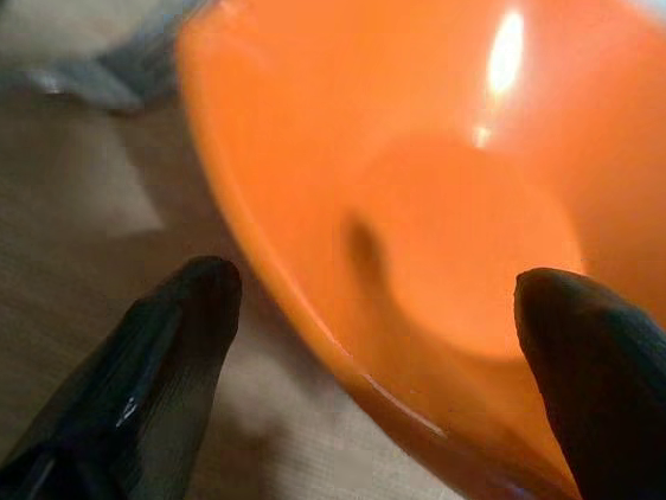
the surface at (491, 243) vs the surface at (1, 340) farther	the surface at (491, 243)
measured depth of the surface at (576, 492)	3 in
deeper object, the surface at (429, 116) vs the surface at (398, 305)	the surface at (429, 116)
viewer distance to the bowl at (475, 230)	7 in
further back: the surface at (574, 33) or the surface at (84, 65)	the surface at (574, 33)
